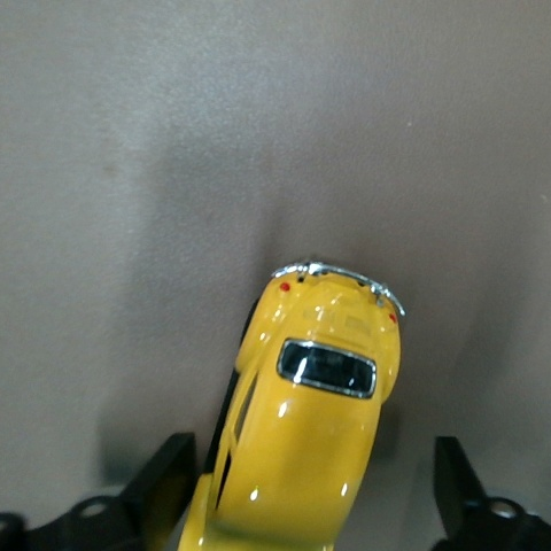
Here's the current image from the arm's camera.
lateral delta fingertips to the yellow beetle car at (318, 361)

Something like 0.4 centimetres right.

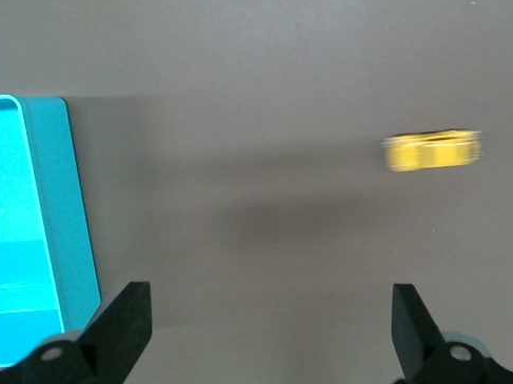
lateral delta fingertips to the yellow beetle car

Something like 20.3 centimetres right.

